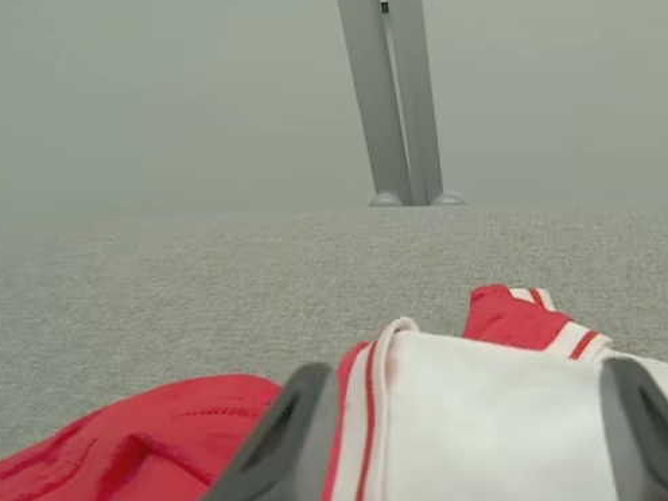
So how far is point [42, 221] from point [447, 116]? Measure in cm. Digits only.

52.2

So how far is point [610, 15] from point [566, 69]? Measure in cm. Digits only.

5.7

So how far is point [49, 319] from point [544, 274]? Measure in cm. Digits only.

23.4

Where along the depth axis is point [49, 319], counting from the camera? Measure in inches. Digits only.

13.3

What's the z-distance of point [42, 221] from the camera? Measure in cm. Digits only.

88.0

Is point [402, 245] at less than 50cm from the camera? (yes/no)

Yes.

